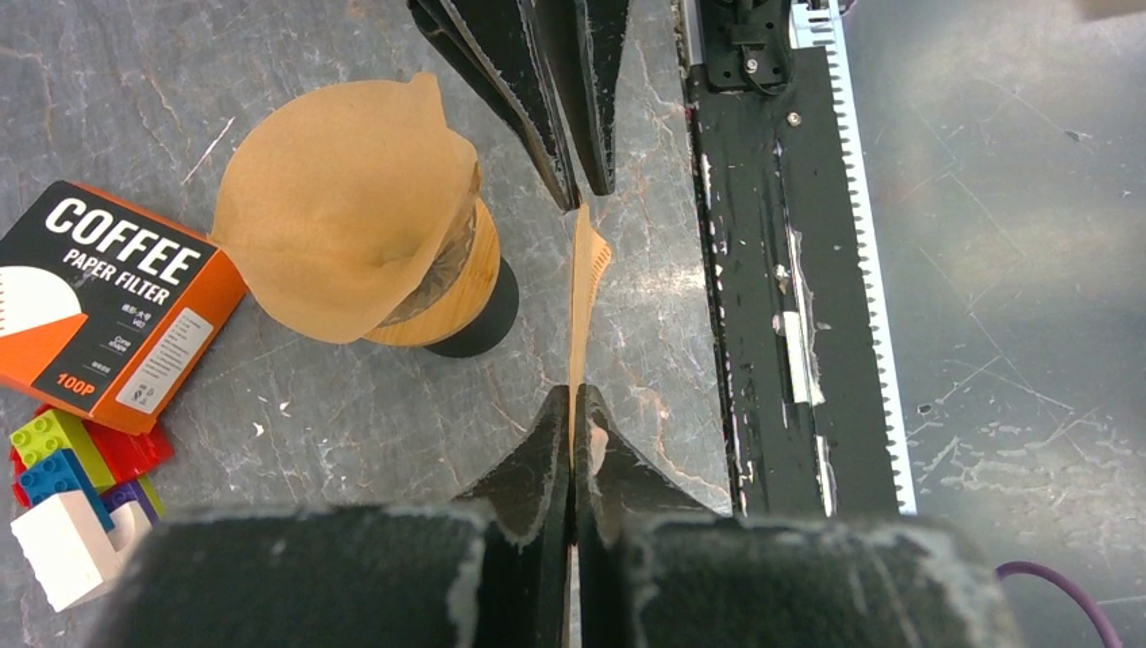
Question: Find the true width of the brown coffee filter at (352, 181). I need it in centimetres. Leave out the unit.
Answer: 10.0

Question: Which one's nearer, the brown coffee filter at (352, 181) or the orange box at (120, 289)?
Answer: brown coffee filter

